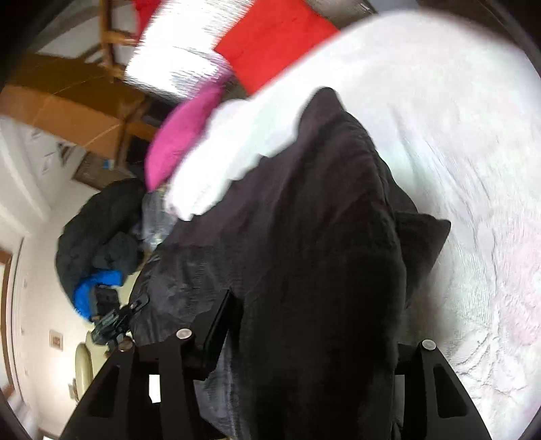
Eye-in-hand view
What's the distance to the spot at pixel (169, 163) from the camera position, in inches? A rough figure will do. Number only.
25
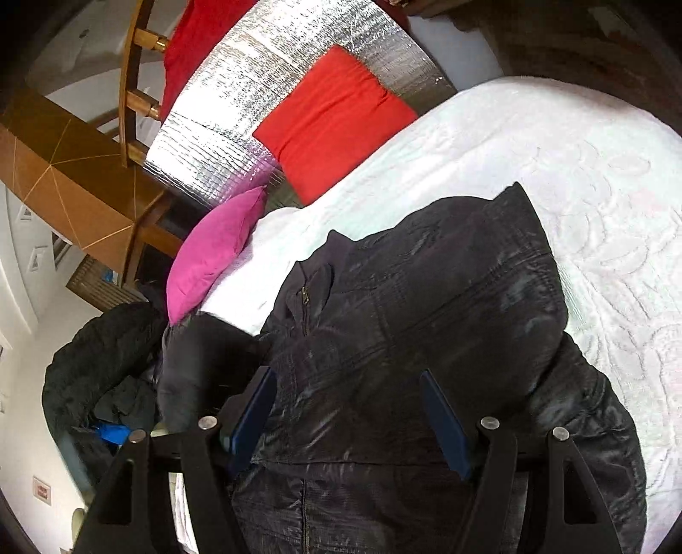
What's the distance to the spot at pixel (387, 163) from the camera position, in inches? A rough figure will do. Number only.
17
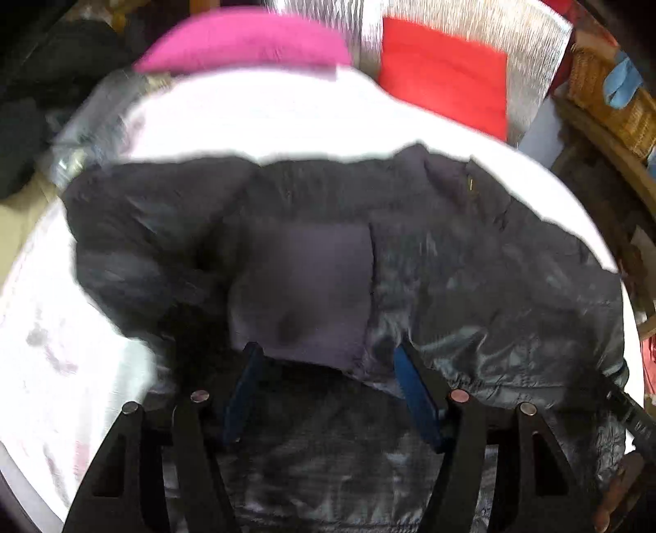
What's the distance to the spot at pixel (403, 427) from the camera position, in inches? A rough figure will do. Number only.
5
